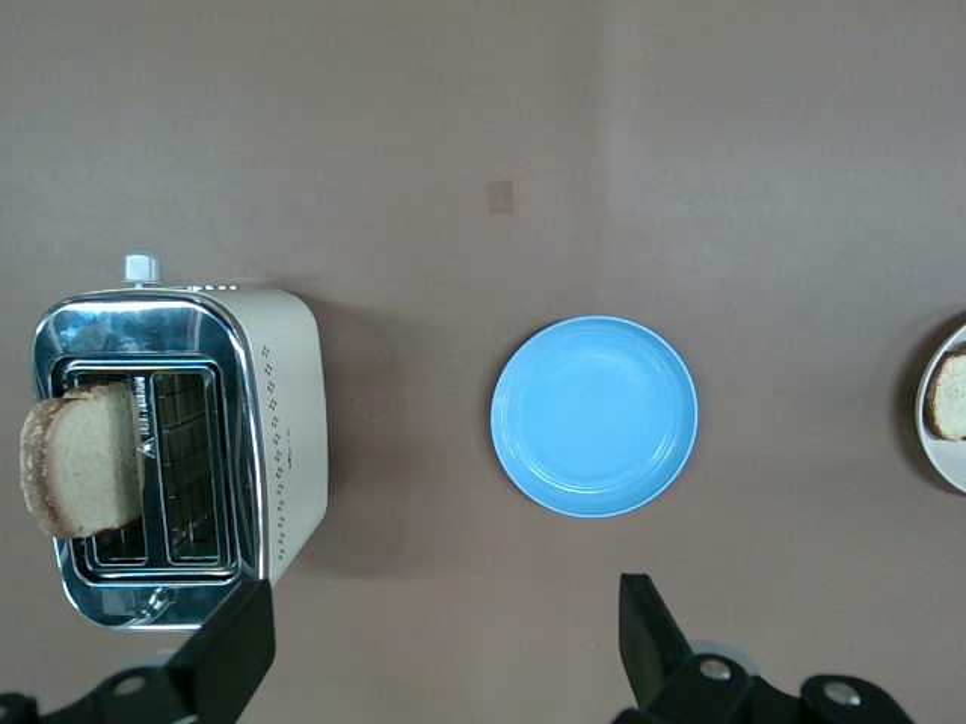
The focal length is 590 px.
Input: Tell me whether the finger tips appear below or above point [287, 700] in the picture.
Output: In the picture, the finger tips are above point [287, 700].
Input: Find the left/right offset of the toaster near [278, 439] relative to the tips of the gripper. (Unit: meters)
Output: Should be 0.148 meters left.
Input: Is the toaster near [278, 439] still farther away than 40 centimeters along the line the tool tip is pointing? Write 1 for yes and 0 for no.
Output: 0
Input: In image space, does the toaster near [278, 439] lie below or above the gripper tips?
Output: The toaster near [278, 439] appears above the gripper tips in the photo.
